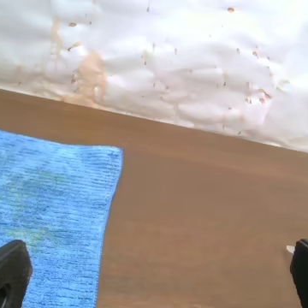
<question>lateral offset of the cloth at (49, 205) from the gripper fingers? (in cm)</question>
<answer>Should be 13.8 cm left.</answer>
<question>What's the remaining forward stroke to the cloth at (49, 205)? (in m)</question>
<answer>0.190 m more.</answer>
